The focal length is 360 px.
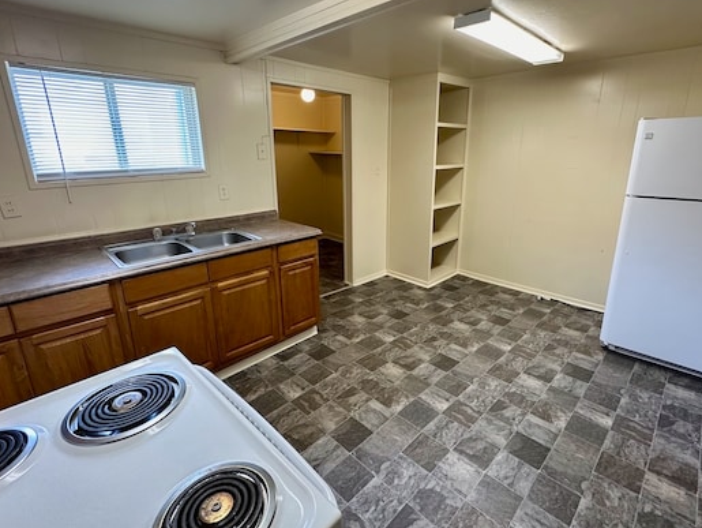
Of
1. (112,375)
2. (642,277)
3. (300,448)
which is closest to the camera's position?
(112,375)

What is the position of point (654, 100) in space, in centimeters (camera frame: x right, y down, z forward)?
(235, -127, 257)

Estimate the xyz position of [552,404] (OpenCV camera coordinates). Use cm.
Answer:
(121, 84, 212)

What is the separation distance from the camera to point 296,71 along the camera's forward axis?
297 centimetres

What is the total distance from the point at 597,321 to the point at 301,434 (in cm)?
269

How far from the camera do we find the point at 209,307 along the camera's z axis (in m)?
2.28

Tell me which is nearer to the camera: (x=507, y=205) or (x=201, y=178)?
(x=201, y=178)

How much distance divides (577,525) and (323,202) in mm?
4901

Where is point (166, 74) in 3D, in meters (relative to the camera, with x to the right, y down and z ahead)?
(-1.21, -1.26, 2.38)

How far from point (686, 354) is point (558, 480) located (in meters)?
1.42

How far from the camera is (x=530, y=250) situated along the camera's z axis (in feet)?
11.7

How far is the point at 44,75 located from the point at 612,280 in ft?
12.4

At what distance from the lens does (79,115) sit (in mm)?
2167

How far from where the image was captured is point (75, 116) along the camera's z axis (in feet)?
7.08

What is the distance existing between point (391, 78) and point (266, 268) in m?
2.50

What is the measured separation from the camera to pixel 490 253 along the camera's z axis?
156 inches

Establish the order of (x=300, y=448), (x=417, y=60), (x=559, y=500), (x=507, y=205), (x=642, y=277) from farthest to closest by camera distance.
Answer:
1. (x=507, y=205)
2. (x=417, y=60)
3. (x=642, y=277)
4. (x=300, y=448)
5. (x=559, y=500)

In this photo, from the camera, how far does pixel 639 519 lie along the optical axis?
1472 millimetres

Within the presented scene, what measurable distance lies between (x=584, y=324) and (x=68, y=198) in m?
3.88

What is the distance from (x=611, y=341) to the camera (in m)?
2.55

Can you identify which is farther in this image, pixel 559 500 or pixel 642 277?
pixel 642 277

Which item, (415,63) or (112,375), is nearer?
(112,375)

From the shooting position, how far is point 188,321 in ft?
7.25
